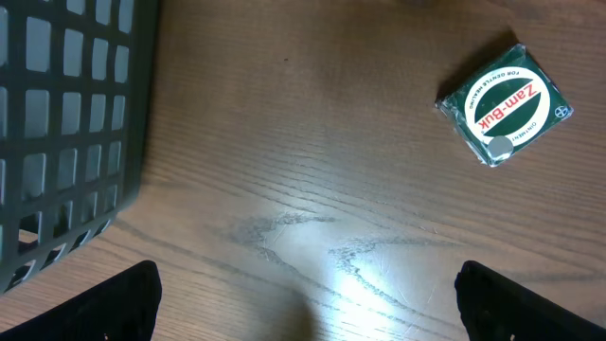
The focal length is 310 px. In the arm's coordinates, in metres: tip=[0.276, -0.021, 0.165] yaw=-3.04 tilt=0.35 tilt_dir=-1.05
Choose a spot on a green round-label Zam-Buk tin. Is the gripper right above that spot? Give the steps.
Green round-label Zam-Buk tin: at (507, 104)
Going straight down, the gripper lands at: (334, 181)
Gap right in the picture ≈ 0.122 m
Gap up in the picture ≈ 0.065 m
Picture right, in the arm's axes = (cos(yaw), sin(yaw)) = (cos(-3.04), sin(-3.04)) = (-0.995, -0.101)
Picture up, in the arm's axes = (-sin(yaw), cos(yaw)) = (0.101, -0.995)
Move = gap right * picture right + gap up * picture up = 0.122 * (-0.995, -0.101) + 0.065 * (0.101, -0.995) = (-0.115, -0.077) m
Target = tip + move = (0.276, -0.021) + (-0.115, -0.077) = (0.161, -0.098) m
Length of the move = sqrt((-0.115)^2 + (-0.077)^2) = 0.138 m
Lined up (within 0.02 m)? 0.138 >= 0.02, so no
